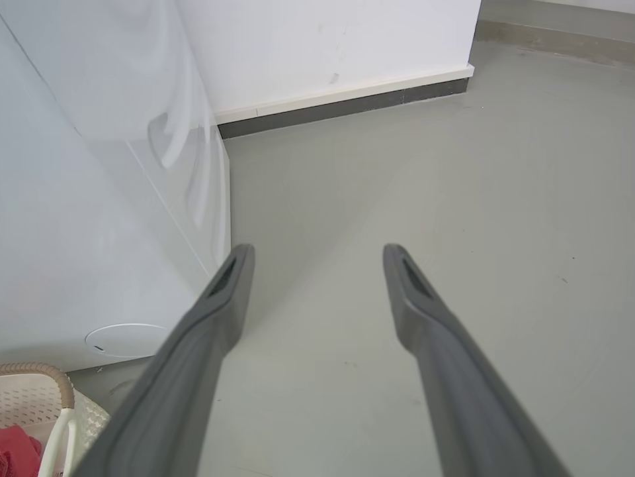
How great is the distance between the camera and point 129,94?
0.30 meters

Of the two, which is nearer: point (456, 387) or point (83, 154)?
point (456, 387)

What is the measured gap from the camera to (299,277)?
586 millimetres

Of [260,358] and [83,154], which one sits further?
[260,358]

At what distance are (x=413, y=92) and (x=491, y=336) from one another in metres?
0.67

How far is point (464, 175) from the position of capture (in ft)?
2.32

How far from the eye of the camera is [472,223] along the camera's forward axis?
24.60 inches

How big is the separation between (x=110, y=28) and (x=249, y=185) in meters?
0.48

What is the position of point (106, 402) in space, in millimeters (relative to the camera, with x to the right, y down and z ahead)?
(-311, 241, 468)

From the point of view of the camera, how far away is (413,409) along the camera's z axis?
1.432 ft

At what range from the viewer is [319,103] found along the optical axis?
0.84 meters

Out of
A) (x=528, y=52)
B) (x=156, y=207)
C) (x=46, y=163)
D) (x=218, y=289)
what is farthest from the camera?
(x=528, y=52)

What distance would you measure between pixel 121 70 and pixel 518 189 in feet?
2.31

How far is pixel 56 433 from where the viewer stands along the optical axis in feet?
1.00

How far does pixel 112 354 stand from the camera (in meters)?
0.45

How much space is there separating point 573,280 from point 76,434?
27.98 inches

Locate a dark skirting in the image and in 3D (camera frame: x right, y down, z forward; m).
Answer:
(343, 108), at (0.069, -0.352, 0.883)

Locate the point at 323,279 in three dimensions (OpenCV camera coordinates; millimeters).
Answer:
(9, 72, 578)
